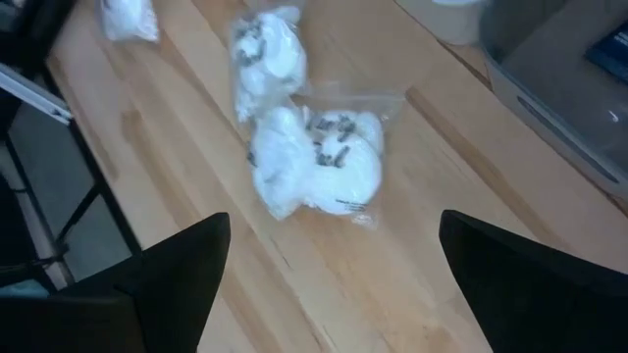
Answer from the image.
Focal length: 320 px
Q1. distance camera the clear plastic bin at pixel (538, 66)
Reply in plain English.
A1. The depth is 204 millimetres.

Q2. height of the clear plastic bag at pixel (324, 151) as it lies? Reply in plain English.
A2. Its top is 57 millimetres up.

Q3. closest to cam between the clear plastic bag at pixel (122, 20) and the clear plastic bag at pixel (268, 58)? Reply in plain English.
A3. The clear plastic bag at pixel (268, 58), it seems.

